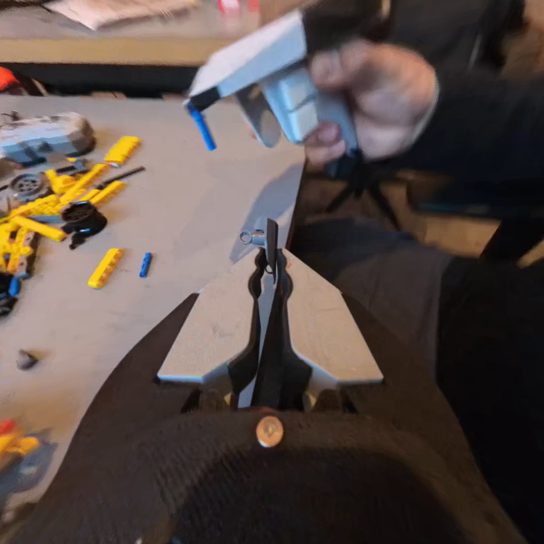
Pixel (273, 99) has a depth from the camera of 0.13 metres.
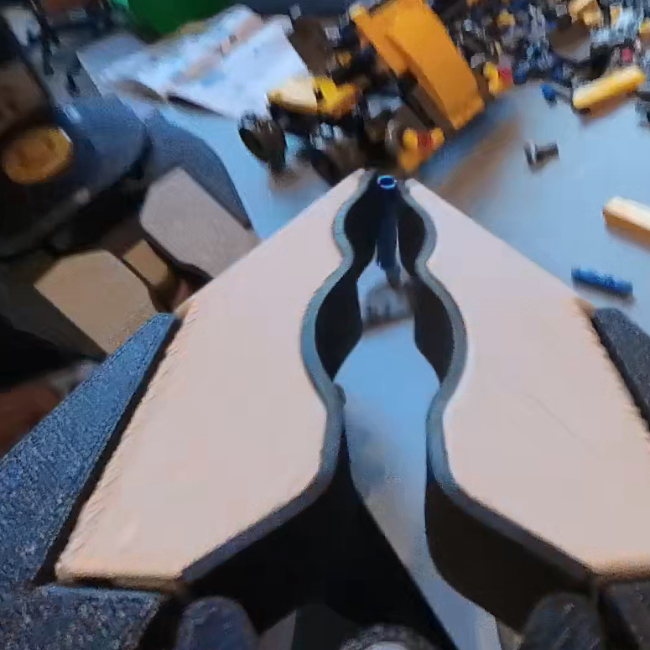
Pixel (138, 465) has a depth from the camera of 0.08 metres.
